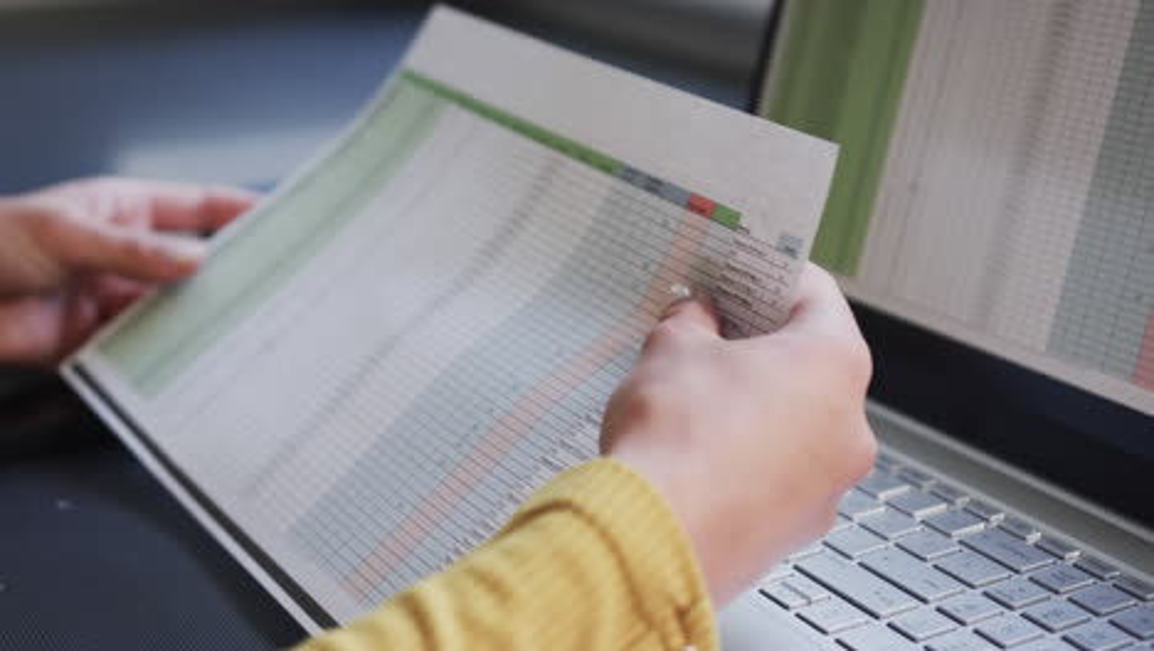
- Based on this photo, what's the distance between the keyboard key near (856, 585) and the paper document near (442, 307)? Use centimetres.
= 19
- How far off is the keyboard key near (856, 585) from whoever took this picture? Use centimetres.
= 62
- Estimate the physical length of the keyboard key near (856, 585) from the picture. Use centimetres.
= 4
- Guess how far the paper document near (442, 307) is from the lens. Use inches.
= 28
